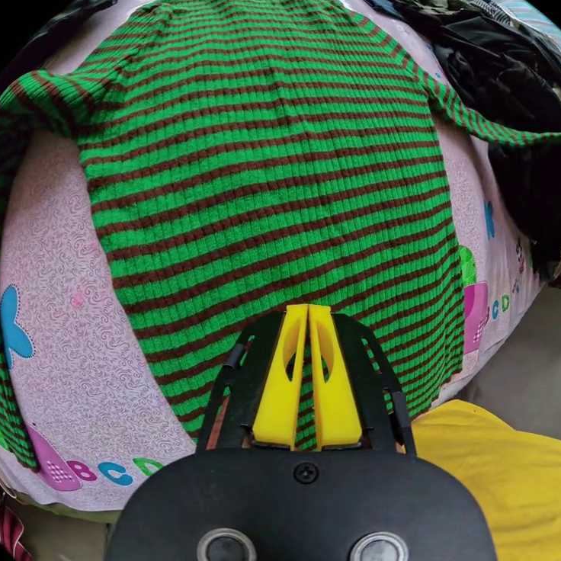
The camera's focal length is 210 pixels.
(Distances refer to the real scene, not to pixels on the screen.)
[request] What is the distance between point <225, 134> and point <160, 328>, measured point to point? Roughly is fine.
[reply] Roughly 14 cm
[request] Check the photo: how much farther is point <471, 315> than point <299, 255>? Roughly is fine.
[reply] Roughly 8 cm
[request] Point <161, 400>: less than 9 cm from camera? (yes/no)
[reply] No
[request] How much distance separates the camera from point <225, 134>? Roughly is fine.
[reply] Roughly 13 cm
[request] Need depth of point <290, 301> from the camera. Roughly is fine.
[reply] Roughly 16 cm
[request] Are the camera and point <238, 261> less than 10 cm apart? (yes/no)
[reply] No
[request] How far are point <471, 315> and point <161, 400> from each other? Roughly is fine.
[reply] Roughly 40 cm
